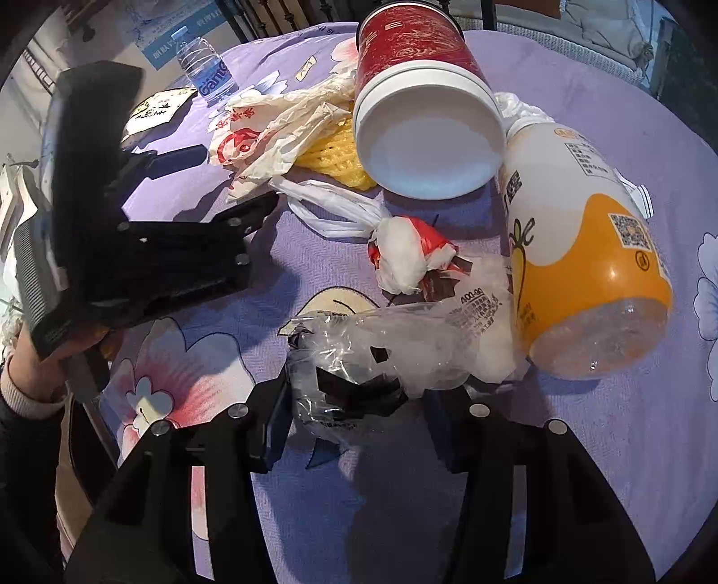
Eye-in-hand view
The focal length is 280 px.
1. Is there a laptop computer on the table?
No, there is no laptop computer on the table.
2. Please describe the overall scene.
A round table covered with a purple floral cloth holds several crumpled plastic bags, a red and white cup-like container, a large container with an orange and white label, and a clear water bottle. A black gripper reaches in from the bottom around a transparent plastic bag. A hand at the left holds another black device with similar jaws.
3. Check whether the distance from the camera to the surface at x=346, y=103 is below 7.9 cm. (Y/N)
N
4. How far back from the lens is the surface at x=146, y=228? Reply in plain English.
That's 8.8 cm.
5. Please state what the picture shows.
The picture shows a black gripper at a clear plastic bag on a cluttered table covered with a purple floral cloth.
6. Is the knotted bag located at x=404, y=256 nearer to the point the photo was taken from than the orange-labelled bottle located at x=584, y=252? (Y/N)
N
